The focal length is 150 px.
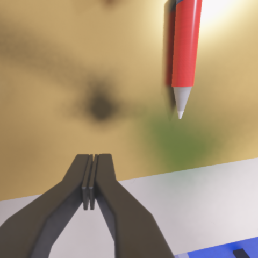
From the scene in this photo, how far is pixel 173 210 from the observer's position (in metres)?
0.187

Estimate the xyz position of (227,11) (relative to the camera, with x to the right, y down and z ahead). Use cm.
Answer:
(7.7, -9.2, 12.3)

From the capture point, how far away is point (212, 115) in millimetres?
151

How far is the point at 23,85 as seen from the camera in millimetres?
117

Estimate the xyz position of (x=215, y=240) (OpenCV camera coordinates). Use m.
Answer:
(0.119, 0.155, 0.216)

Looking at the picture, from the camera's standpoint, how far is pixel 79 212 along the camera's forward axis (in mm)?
168

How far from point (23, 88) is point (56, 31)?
0.176ft

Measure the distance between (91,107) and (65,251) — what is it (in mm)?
194

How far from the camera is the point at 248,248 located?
1657 millimetres

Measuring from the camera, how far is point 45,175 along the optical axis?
146 mm

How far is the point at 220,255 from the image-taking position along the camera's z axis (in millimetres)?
1644

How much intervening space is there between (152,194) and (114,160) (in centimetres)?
6.5

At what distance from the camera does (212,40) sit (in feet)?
0.421

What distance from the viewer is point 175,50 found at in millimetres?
117

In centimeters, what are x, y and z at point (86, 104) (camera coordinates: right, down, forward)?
(-3.8, -2.2, 13.0)

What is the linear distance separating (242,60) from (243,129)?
0.220 ft
